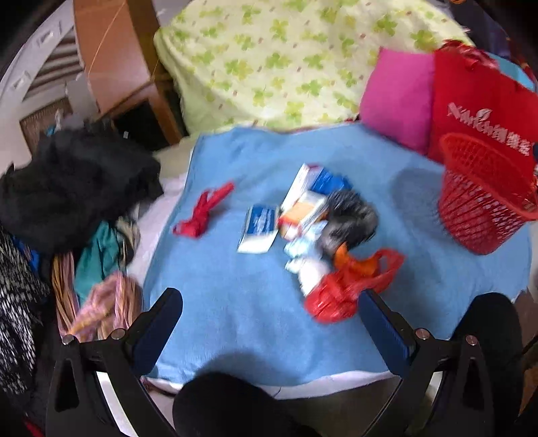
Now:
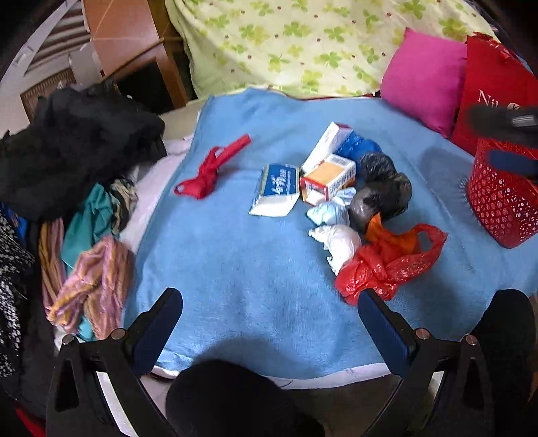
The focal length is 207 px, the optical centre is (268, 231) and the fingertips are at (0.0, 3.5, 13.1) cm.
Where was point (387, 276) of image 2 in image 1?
[346, 297]
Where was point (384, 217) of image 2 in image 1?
[350, 246]
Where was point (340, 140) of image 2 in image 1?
[312, 179]
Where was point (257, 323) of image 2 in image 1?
[247, 340]
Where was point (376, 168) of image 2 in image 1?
[340, 205]
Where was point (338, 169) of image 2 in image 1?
[309, 208]
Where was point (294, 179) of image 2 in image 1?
[273, 218]
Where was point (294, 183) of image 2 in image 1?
[273, 222]
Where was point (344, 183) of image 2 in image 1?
[317, 218]
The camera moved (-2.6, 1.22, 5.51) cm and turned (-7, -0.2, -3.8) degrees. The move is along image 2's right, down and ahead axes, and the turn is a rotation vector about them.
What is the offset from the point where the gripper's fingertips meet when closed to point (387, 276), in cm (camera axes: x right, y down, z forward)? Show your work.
In image 1: (346, 297)
Lens distortion: too large to triangulate
Depth ≈ 16.9 cm
Right of the camera ≈ 11.2 cm
Down from the camera ≈ 4.3 cm
Offset = (right, down, depth) - fingertips = (11.2, 4.3, 16.9) - (0.0, 3.5, 13.1) = (11.2, 0.8, 3.8) cm
Between the fingers? no
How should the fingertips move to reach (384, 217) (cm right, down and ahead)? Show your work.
In image 1: (350, 246)
Lens distortion: too large to triangulate
Depth ≈ 24.2 cm
Right of the camera ≈ 15.3 cm
Down from the camera ≈ -1.8 cm
Offset = (right, down, depth) - fingertips = (15.3, -1.8, 24.2) - (0.0, 3.5, 13.1) = (15.3, -5.3, 11.1) cm
Between the fingers? no
